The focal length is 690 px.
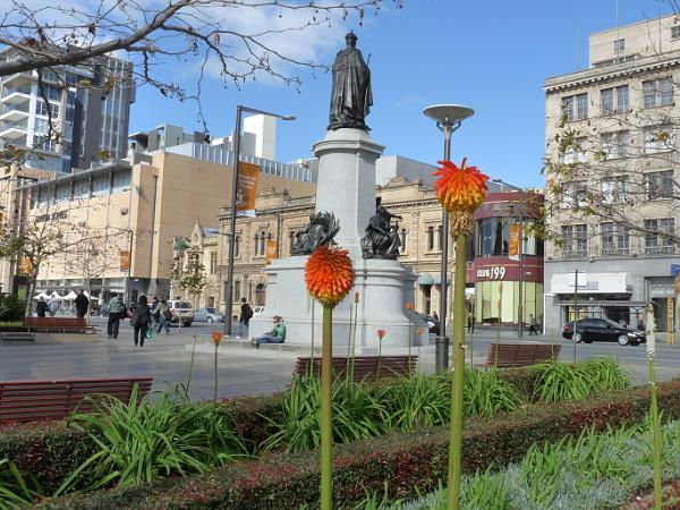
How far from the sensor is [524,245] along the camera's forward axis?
181ft

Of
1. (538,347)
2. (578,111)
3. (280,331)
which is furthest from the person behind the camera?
(578,111)

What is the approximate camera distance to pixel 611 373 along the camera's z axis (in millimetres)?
10543

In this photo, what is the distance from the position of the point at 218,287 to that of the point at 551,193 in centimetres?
6973

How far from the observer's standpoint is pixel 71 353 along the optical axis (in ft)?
70.7

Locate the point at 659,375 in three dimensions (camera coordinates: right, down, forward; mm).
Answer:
(8206, 3106, 17328)

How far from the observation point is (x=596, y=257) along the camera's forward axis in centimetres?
4731

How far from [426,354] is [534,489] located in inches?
581

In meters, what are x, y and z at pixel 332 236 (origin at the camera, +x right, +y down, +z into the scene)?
(-0.21, -0.55, 20.52)

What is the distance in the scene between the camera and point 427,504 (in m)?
4.75

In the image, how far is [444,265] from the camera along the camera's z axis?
586 inches

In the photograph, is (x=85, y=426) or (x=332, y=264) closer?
(x=332, y=264)

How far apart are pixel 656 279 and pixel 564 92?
1455 centimetres

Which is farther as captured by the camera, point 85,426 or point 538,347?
point 538,347

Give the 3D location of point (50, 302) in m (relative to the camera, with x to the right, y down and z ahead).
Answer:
(-28.67, 4.67, 70.57)

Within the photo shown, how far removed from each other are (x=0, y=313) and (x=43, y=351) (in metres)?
7.62

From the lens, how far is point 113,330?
101ft

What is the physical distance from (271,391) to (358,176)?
1072 centimetres

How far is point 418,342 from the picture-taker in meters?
18.6

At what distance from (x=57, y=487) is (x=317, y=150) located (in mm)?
17353

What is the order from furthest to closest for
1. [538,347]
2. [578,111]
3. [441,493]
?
1. [578,111]
2. [538,347]
3. [441,493]

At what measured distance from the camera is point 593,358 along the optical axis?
1158 cm

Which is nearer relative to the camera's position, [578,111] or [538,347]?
[538,347]
